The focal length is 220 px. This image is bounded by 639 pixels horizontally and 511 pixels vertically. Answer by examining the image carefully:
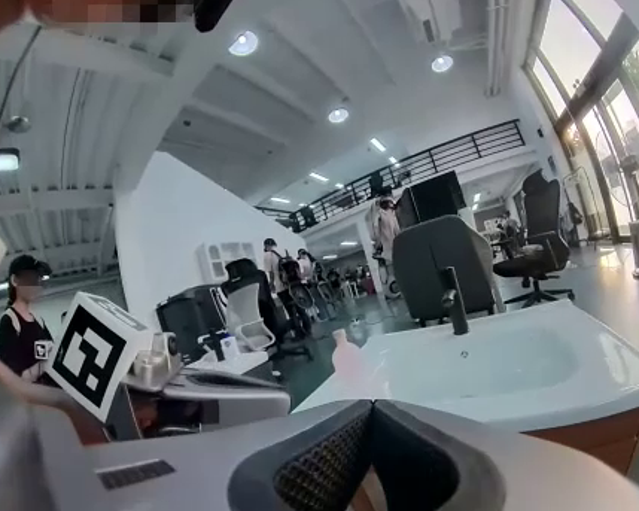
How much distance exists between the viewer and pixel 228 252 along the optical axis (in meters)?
4.13

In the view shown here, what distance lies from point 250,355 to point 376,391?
822 millimetres

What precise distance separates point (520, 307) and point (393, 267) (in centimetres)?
132.6

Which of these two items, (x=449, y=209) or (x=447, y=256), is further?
(x=449, y=209)

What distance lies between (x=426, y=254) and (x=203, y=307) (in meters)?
2.25

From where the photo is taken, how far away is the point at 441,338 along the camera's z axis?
19.92 inches

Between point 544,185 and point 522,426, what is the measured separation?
2031 millimetres

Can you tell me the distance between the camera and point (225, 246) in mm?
4128

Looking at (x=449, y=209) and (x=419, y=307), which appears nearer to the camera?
(x=419, y=307)

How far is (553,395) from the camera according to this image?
153 mm

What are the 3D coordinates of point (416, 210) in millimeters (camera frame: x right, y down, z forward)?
(696, -346, 1554)

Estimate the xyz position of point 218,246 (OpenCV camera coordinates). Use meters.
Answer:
(-1.781, -0.180, 3.987)

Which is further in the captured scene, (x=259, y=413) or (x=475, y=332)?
(x=475, y=332)

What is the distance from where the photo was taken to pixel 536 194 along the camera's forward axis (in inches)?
52.72

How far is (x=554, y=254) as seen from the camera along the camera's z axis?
1.06 metres

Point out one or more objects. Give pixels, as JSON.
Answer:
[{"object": "sink", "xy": [505, 356]}]

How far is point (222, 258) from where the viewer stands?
3.98 m

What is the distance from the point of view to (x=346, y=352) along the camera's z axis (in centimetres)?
52.0
